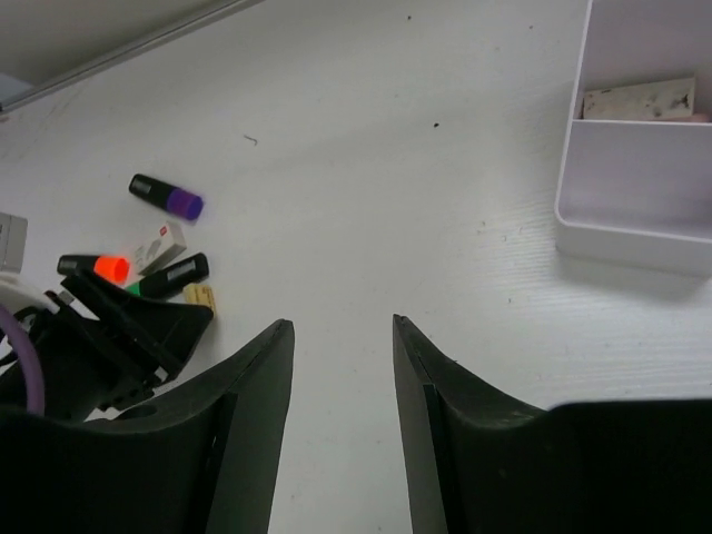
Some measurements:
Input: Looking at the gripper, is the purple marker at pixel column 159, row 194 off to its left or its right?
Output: left
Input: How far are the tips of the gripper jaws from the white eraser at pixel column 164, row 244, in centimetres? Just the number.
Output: 33.2
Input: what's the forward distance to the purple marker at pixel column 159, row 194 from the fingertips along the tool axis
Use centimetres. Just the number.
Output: 26.2
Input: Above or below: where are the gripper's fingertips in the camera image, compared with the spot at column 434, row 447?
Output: above
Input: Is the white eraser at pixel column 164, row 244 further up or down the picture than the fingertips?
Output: up
